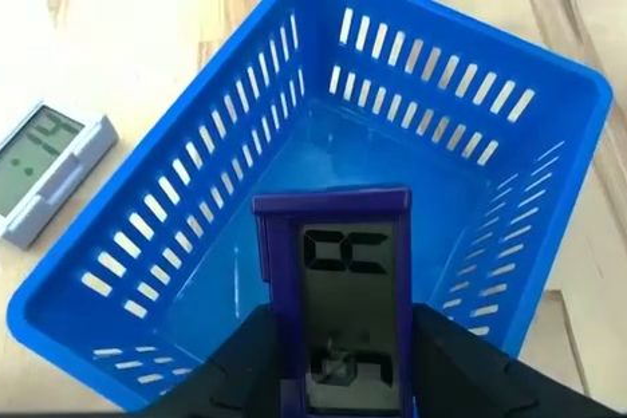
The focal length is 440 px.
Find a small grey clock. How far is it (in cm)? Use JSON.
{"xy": [35, 166], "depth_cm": 16.8}
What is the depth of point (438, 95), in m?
0.168
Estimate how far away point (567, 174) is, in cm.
12.5
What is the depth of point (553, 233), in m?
0.119
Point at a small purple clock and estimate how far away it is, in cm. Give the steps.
Pixel: (344, 322)
Edges: (277, 324), (410, 320)
Span in the image = √((410 − 277)² + (324 − 320)²) = 133 px
Actual span ≈ 2.8 cm
Distance from the camera = focal length × actual span / span in the image = 440 × 2.8 / 133 = 9.3 cm
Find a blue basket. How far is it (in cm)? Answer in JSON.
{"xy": [186, 228], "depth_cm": 15.3}
